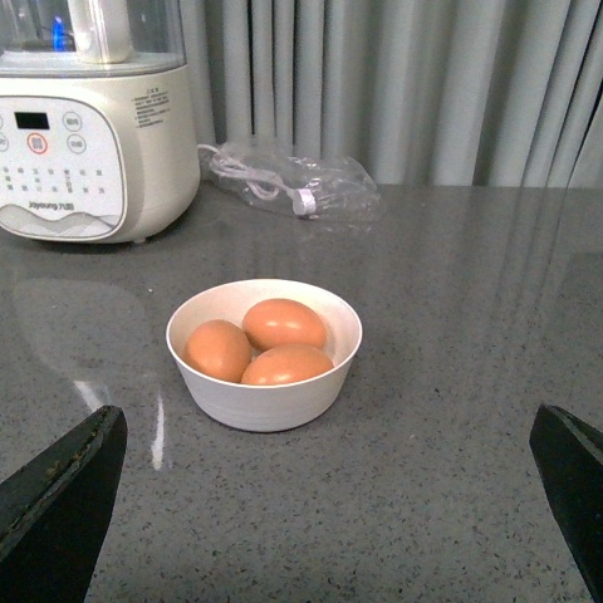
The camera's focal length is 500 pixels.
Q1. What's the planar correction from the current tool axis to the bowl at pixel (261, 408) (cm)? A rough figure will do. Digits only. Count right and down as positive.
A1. [-2, 12]

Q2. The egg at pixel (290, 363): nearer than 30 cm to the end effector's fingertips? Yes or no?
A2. Yes.

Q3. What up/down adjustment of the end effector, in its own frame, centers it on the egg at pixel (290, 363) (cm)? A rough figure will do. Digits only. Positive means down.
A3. 10

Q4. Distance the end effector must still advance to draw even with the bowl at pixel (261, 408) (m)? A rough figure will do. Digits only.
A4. 0.13

